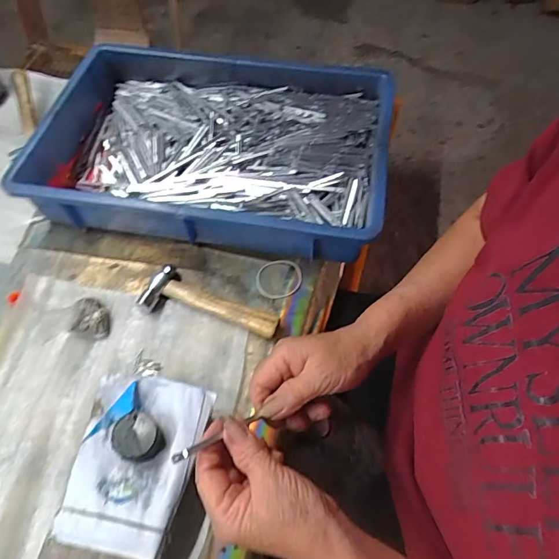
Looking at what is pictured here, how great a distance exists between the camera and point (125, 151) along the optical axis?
23.53 inches

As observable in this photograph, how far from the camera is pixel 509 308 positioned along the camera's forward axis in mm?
280

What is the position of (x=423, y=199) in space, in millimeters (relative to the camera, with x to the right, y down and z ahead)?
(374, -208, 1154)

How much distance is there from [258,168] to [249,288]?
6.00 inches

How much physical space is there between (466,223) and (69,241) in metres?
0.46

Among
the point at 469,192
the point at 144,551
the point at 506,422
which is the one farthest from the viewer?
the point at 469,192

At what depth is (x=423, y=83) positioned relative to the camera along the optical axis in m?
1.35

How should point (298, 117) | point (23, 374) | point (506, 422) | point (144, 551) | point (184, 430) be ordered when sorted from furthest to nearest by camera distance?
1. point (298, 117)
2. point (23, 374)
3. point (184, 430)
4. point (144, 551)
5. point (506, 422)

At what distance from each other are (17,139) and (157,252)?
0.933 feet

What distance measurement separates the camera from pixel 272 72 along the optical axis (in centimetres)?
60.1

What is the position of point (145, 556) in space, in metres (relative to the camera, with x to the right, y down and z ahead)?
(-0.103, 0.213, 0.340)

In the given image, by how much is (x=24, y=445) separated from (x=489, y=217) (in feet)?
1.47

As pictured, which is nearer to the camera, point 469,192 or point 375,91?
point 375,91

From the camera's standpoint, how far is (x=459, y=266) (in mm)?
387

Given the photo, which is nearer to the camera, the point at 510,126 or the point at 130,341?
the point at 130,341

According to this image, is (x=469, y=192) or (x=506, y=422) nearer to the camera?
(x=506, y=422)

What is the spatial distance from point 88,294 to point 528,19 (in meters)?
1.55

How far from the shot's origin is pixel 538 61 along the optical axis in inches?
51.99

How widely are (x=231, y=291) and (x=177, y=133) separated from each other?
0.24m

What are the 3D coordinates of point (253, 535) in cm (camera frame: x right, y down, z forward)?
(-1.7, 16.2, 28.0)

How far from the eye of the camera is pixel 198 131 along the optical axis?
59.3cm

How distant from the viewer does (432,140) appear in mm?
1266

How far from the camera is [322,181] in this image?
0.53 metres
